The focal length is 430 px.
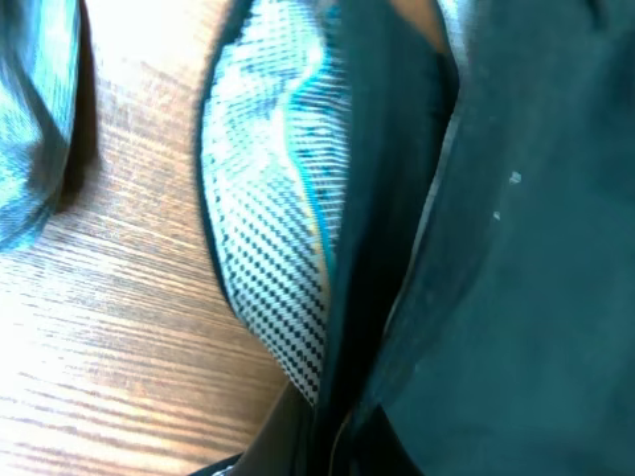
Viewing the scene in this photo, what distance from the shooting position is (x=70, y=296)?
0.158 m

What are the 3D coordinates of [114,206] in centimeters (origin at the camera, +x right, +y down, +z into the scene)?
(-7.3, -1.1, 15.7)

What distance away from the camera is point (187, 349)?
0.175 metres

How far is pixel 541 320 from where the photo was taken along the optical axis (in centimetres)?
21.6

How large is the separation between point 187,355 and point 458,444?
13.7cm

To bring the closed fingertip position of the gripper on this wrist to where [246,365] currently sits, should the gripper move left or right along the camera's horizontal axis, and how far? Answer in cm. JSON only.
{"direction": "left", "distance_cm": 3.2}

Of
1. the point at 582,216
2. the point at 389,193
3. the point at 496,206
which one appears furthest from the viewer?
the point at 582,216

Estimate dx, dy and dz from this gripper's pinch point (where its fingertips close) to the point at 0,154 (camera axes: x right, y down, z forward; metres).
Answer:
(-0.083, -0.055, 0.016)

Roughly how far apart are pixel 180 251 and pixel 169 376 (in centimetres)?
5.1

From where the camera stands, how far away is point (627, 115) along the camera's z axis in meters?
0.222

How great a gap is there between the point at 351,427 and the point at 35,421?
0.151 meters

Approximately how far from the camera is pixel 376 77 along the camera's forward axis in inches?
6.53

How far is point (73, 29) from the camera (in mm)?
137

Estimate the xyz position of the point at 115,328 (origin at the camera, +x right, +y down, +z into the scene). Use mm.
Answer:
(-76, 34, 164)

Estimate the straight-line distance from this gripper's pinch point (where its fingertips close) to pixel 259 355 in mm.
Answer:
95

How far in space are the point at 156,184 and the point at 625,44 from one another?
0.236m

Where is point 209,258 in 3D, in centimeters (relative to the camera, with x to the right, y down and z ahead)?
(-4.2, 0.8, 17.1)

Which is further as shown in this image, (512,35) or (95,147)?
(512,35)

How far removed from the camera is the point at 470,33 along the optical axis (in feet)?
0.590

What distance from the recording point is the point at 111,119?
152mm

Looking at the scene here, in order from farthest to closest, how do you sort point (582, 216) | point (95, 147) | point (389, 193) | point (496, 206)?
1. point (582, 216)
2. point (496, 206)
3. point (389, 193)
4. point (95, 147)

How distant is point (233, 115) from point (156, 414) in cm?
12.3

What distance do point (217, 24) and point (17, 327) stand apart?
130 mm

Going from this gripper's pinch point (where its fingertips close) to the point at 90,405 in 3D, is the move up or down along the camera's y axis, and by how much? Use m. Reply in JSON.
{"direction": "down", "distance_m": 0.030}

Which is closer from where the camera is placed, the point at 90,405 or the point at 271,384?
the point at 90,405

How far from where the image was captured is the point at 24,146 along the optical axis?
11.7cm

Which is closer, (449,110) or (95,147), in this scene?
(95,147)
